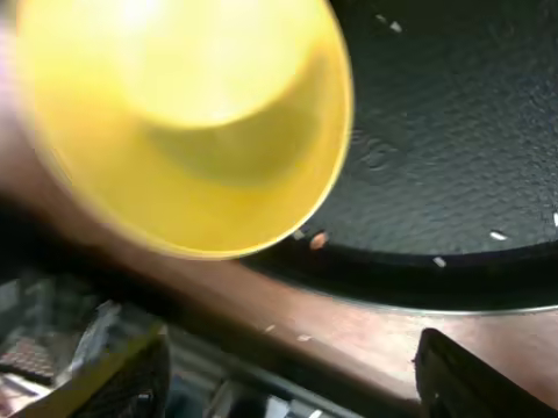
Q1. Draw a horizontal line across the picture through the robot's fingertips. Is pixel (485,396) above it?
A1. No.

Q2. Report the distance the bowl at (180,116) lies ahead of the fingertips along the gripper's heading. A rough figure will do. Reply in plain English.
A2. Around 11 centimetres to go.

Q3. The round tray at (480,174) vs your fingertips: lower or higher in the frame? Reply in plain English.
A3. The round tray at (480,174) is higher in the frame.

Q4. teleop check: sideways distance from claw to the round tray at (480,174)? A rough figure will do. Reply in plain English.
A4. 8 centimetres to the right to line up with the round tray at (480,174).

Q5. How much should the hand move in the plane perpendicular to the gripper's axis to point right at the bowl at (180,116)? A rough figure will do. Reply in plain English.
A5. 6 centimetres to the left and 4 centimetres up, roughly.

